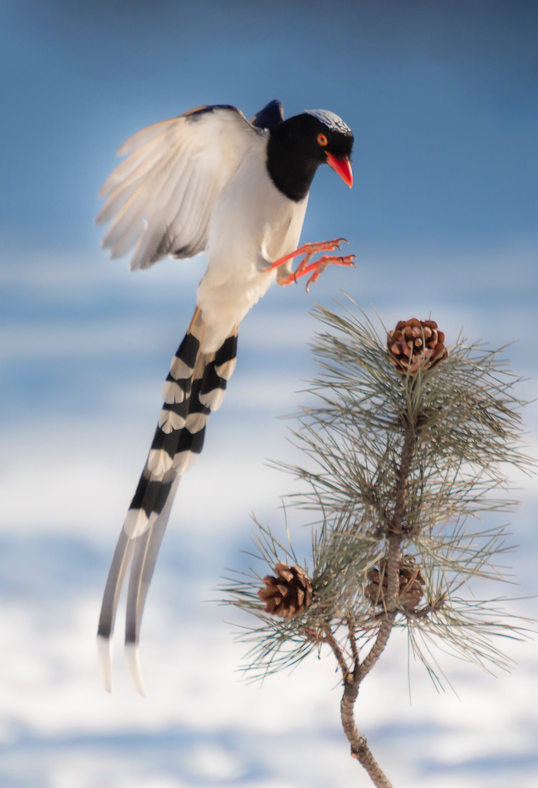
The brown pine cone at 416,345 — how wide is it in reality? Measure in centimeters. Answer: 5.3
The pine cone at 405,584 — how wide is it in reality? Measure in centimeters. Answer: 5.4
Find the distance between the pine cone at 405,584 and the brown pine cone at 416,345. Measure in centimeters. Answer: 24.3
